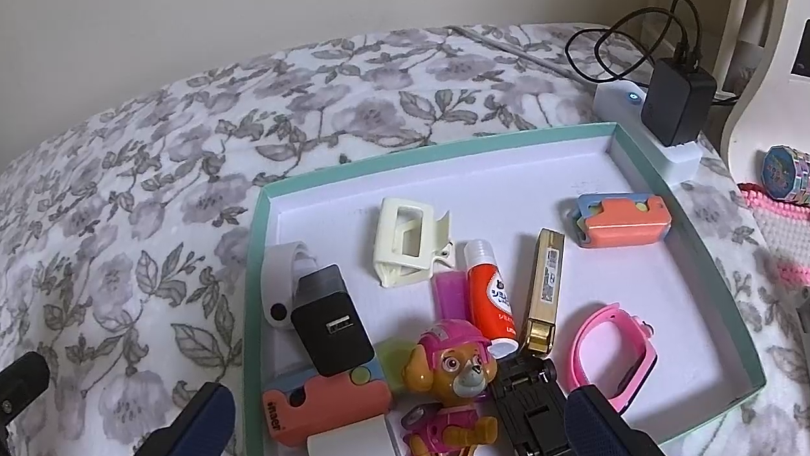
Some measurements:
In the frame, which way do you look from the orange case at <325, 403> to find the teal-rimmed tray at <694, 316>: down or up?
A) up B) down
A
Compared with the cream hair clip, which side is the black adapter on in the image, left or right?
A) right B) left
A
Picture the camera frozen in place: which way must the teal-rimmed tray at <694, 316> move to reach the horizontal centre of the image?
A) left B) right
A
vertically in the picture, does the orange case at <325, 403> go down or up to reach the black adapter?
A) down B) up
B
